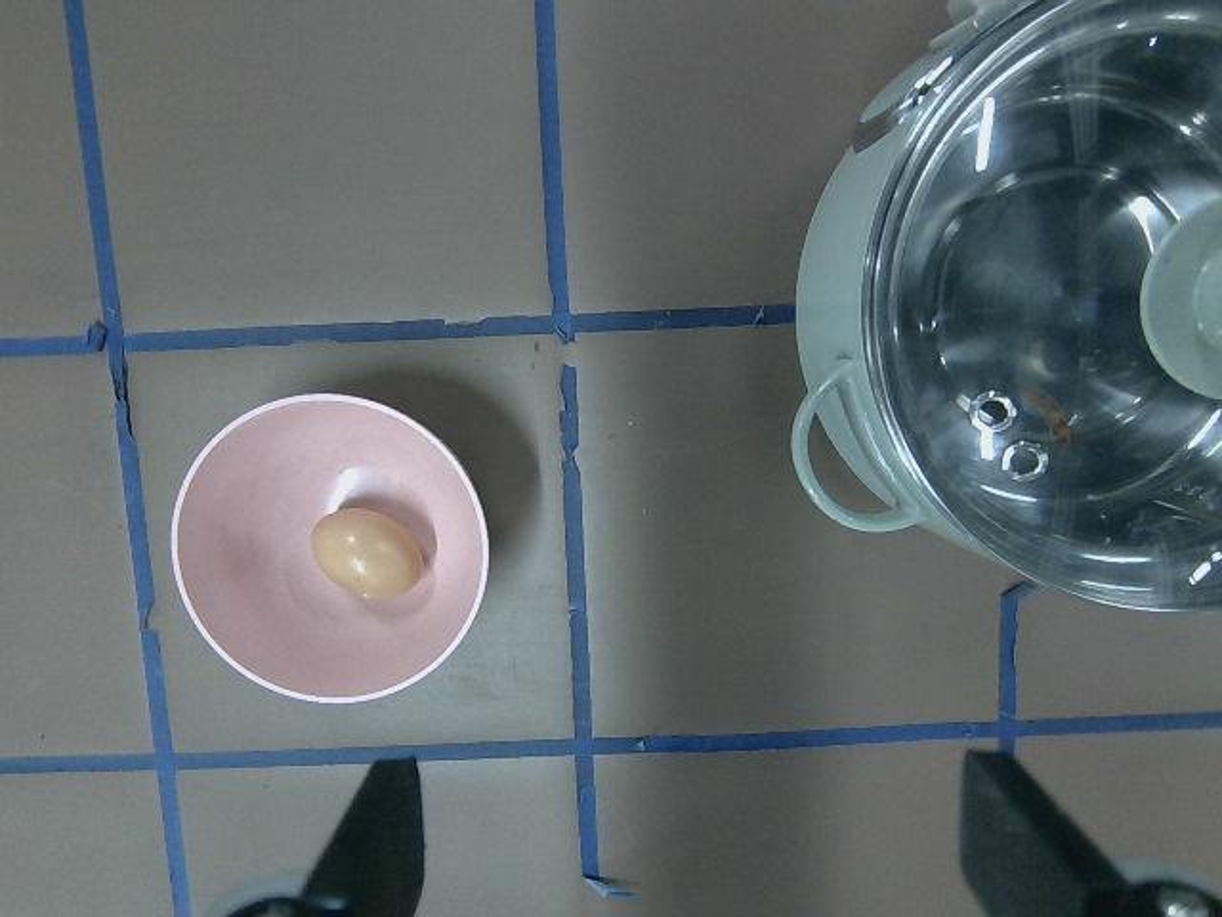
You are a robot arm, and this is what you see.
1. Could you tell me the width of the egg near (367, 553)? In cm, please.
5.6 cm
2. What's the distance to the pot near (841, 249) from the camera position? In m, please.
0.376 m
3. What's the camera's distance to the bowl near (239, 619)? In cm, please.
44.2 cm
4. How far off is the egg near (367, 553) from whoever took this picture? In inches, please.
17.6 in
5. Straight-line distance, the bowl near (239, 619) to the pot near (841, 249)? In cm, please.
33.7 cm
